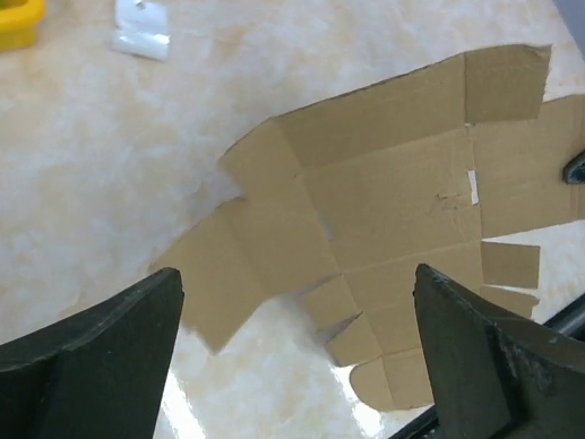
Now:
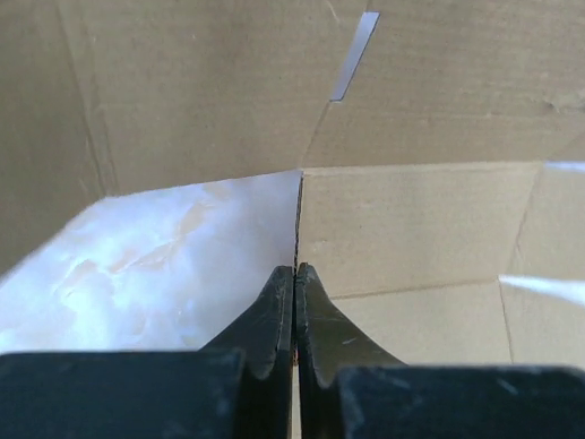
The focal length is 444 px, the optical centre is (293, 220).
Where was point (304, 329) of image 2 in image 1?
on the gripper
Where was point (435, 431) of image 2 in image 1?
on the gripper
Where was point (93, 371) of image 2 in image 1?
on the gripper
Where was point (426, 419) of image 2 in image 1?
on the gripper
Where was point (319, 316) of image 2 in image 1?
on the gripper
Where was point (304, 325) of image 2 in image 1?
on the gripper
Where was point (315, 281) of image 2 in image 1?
on the gripper
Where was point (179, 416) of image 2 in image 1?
on the gripper
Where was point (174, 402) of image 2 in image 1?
on the gripper
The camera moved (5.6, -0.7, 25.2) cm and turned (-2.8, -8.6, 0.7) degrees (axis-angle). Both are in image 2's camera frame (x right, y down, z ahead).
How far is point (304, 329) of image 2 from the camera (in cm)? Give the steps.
Same point in image 1: it moves with the camera, so can't triangulate
Estimated depth ≈ 9.1 cm
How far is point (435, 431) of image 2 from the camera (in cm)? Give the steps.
Same point in image 1: it moves with the camera, so can't triangulate
Estimated depth ≈ 3.0 cm
